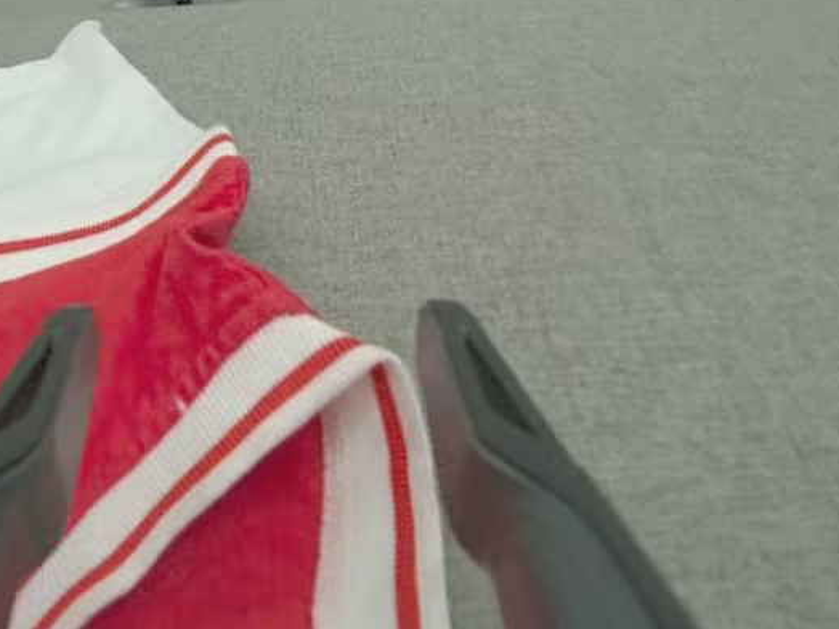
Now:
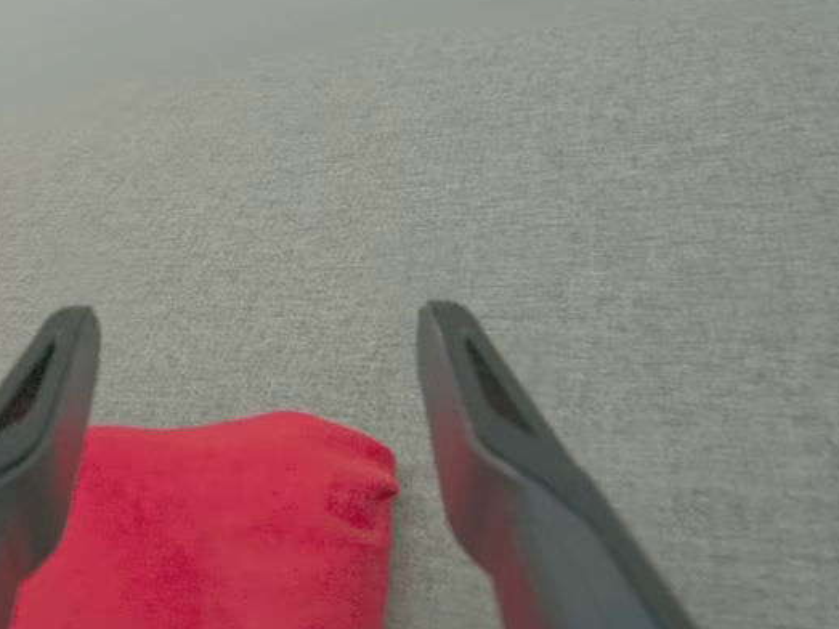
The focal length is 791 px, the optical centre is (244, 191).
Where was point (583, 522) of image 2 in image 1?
on the gripper
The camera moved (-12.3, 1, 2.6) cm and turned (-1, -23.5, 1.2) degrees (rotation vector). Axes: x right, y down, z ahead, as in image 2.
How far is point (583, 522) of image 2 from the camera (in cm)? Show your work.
In image 1: it moves with the camera, so can't triangulate
Estimated depth ≈ 7.1 cm
